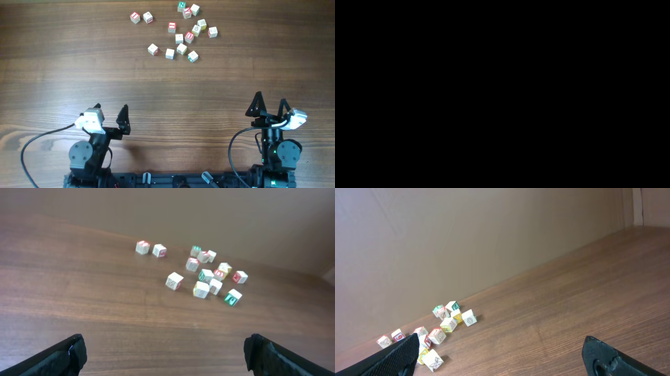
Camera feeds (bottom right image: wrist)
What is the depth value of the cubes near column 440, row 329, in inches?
18.2 in.
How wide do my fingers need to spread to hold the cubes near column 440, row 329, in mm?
40 mm.
